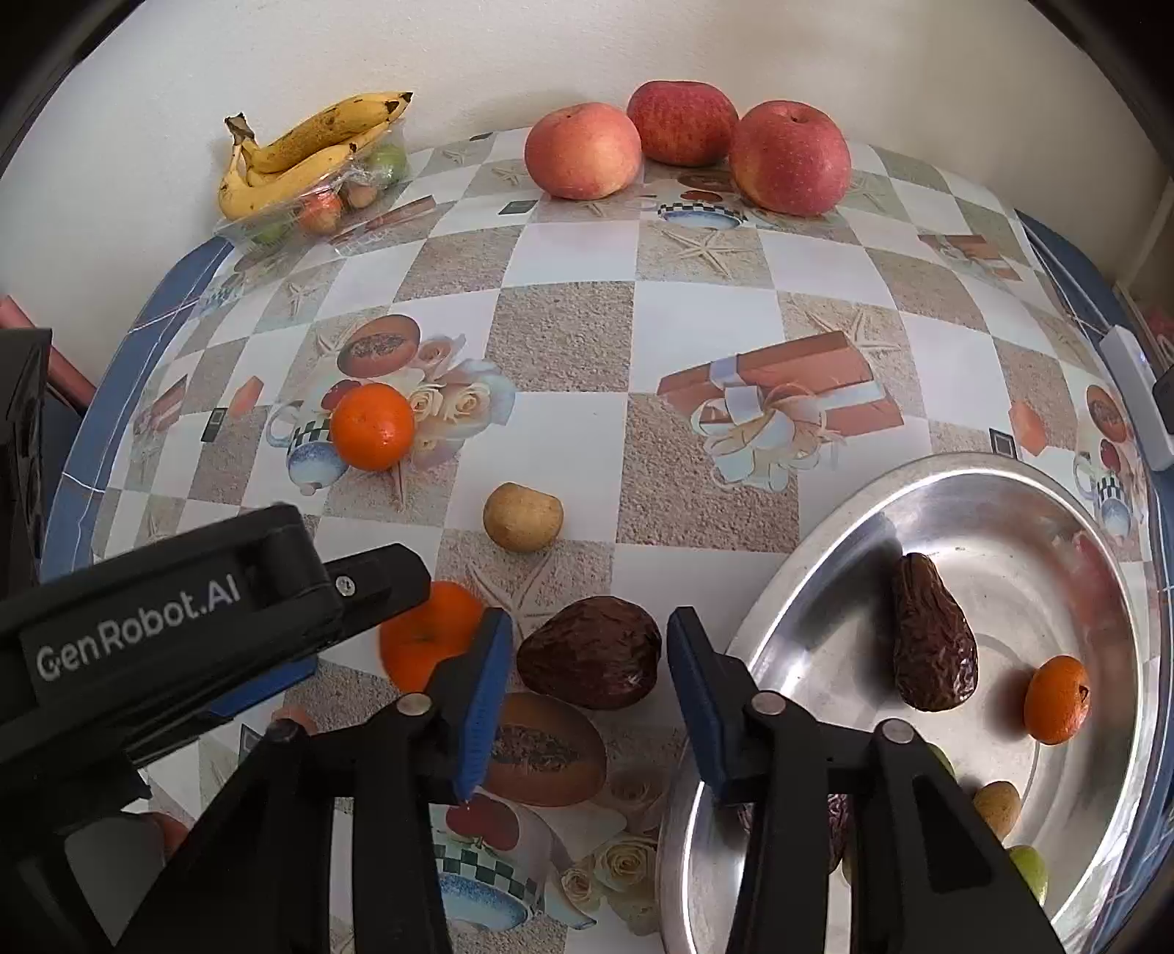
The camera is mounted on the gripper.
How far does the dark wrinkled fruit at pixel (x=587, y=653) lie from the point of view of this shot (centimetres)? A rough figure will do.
12 centimetres
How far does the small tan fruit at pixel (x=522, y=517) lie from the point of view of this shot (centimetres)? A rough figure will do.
15 centimetres
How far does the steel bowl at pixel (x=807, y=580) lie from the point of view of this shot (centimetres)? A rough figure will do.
12 centimetres
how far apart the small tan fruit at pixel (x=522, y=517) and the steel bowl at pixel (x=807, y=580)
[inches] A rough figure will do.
4 inches
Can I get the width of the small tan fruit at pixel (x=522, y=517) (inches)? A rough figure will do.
1 inch
